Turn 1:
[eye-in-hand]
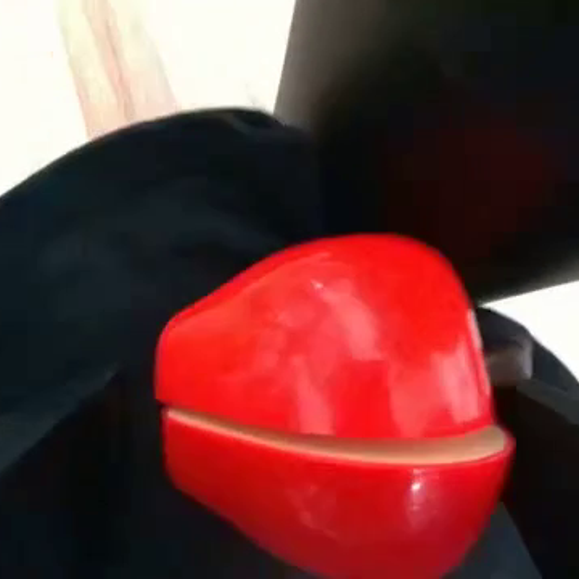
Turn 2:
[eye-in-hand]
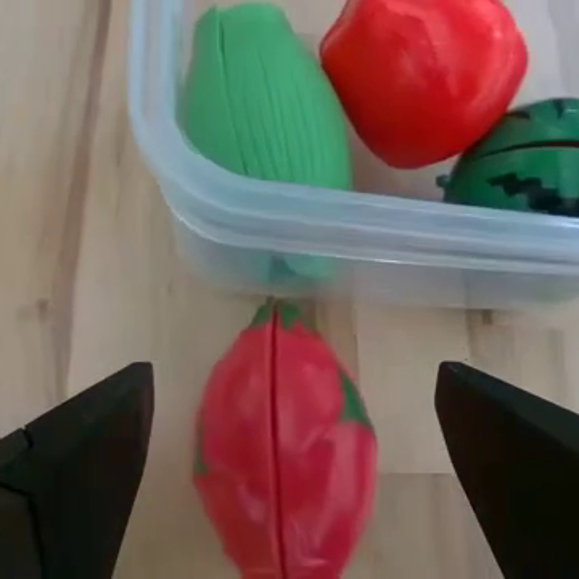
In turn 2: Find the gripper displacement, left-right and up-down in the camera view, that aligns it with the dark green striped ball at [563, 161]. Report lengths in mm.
74 millimeters to the right, then 39 millimeters up
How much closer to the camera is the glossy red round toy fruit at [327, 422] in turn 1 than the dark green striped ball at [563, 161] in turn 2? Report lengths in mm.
66 millimeters
